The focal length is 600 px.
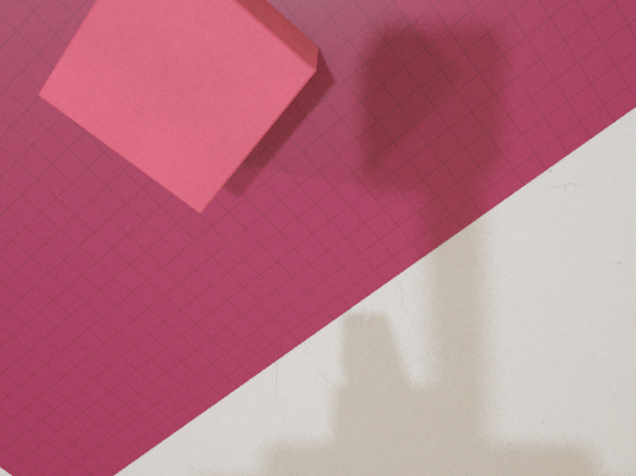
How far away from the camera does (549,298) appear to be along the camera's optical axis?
23.0 centimetres

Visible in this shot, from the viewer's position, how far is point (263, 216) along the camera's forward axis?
21.6 centimetres

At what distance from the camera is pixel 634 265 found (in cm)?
22.3

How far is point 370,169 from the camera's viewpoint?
20.8cm

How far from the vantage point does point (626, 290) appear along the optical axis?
0.228 metres

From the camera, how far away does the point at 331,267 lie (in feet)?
0.733

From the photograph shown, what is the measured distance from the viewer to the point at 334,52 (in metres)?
0.192

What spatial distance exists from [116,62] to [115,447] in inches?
7.19

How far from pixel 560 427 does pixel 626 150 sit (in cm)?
12.4

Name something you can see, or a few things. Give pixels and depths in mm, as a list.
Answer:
- cube (181, 69): 147 mm

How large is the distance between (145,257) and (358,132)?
3.59 inches

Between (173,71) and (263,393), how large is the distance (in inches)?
5.84

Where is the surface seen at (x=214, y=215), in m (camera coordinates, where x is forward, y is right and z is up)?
(0.216, -0.037, 0.008)

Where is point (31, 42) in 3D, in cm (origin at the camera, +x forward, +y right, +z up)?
(19.2, -9.1, 6.2)

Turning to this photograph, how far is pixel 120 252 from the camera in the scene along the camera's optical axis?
222mm

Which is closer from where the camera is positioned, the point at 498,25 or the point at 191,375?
the point at 498,25
